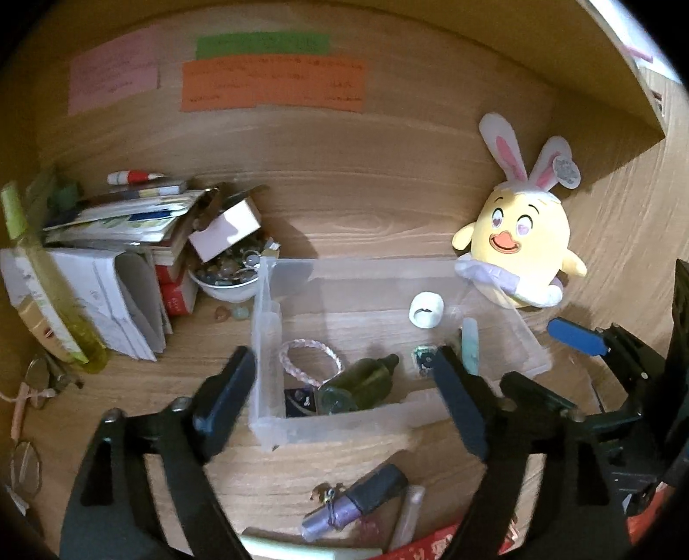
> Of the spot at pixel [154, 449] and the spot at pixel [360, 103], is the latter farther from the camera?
Yes.
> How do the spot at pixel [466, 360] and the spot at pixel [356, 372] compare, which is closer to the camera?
The spot at pixel [356, 372].
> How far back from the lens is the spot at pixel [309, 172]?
0.304 m.
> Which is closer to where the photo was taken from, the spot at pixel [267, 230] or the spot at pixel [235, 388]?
The spot at pixel [235, 388].
